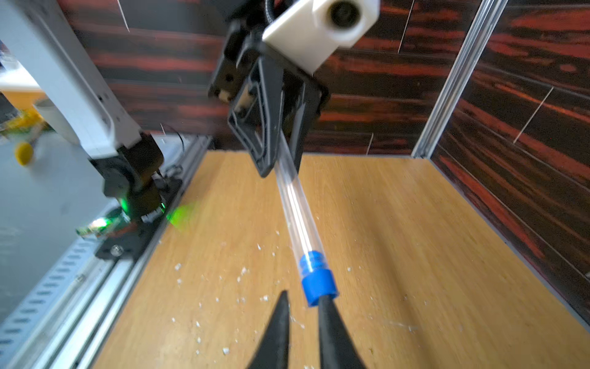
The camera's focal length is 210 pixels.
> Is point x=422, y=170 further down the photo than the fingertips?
No.
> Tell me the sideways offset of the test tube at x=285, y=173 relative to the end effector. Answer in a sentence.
Centering the tool tip on the test tube at x=285, y=173 calls for a sideways translation of 10 millimeters to the left.
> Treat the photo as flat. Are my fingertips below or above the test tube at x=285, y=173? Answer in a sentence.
The fingertips appear below the test tube at x=285, y=173 in the photo.
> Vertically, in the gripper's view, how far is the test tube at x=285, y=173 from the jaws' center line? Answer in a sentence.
The tool-frame vertical offset from the gripper line to the test tube at x=285, y=173 comes out to 31 millimeters up.
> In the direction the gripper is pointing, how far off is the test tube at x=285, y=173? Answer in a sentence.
Looking down the gripper's axis, the fingertips are behind the test tube at x=285, y=173 by 65 millimeters.
